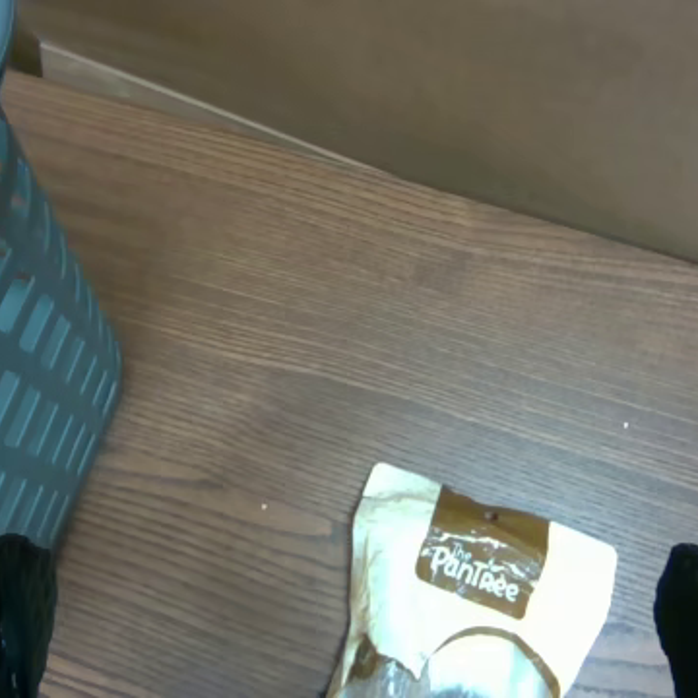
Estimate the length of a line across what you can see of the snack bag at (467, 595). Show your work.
Physical size: about 14.8 cm
Opposite edges: (351, 579), (605, 616)
Size in pixels = sqrt((605 - 351)^2 + (616 - 579)^2) = 257 px
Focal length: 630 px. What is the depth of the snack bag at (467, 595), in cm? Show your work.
Depth = focal length * physical size / size in pixels = 630 * 14.8 / 257 = 36.3 cm
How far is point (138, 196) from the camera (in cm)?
47.0
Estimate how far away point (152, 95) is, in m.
0.503
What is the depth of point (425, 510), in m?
0.372
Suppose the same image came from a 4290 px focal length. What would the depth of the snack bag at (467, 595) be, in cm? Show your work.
Depth = focal length * physical size / size in pixels = 4290 * 14.8 / 257 = 247.1 cm
